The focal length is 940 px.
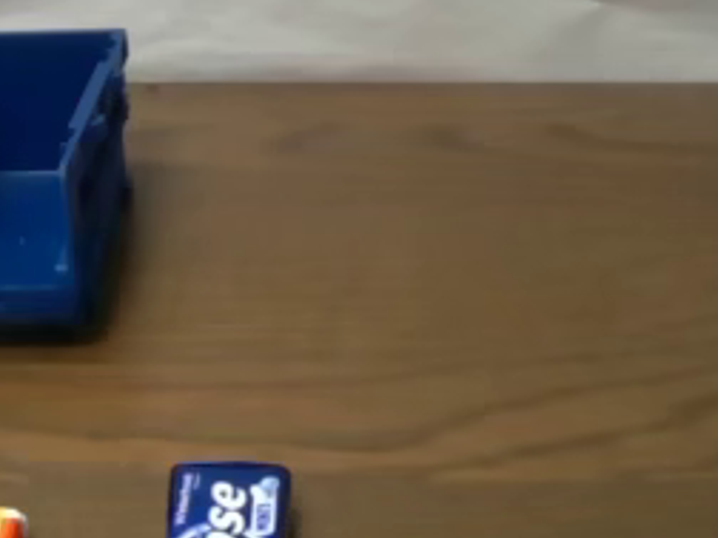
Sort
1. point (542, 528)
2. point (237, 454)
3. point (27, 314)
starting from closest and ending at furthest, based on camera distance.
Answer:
1. point (542, 528)
2. point (237, 454)
3. point (27, 314)

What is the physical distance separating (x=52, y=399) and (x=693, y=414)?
24.4 cm

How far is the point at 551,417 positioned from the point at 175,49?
36.2cm

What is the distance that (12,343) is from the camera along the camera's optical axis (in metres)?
0.381

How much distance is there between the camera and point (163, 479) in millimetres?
326

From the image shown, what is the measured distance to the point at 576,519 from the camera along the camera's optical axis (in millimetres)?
319

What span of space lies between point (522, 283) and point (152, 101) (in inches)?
10.94

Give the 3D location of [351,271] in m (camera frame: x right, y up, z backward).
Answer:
(-0.004, -0.001, -0.434)

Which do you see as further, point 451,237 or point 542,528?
point 451,237

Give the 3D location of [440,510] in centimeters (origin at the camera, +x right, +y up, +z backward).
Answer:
(2.7, -8.0, -32.0)

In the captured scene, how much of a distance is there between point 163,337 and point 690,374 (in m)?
0.214

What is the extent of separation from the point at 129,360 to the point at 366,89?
29.5cm

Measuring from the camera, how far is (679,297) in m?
0.426

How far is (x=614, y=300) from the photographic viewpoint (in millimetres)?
422

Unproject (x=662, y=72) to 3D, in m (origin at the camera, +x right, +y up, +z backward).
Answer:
(0.202, 0.132, -0.629)

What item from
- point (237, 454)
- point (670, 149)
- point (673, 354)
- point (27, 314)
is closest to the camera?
point (237, 454)

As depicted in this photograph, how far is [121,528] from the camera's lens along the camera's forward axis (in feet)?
1.010

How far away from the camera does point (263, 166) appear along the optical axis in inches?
20.27

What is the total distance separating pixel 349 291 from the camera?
42.1cm

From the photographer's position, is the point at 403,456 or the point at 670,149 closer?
the point at 403,456

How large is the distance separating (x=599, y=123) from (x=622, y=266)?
0.508ft

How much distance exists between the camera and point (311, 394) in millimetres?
365

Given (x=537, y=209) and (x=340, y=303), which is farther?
(x=537, y=209)
